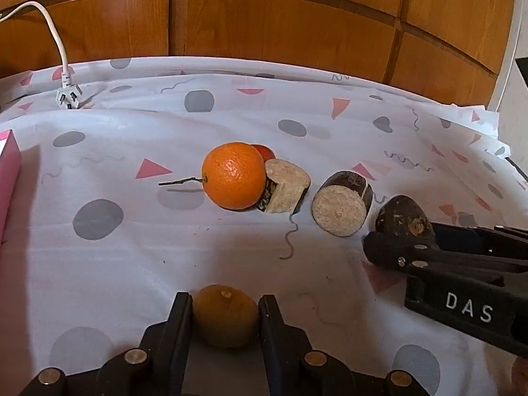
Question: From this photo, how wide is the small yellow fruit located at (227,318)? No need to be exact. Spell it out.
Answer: twenty-six millimetres

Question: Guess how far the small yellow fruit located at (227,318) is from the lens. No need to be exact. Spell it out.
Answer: one hundred five millimetres

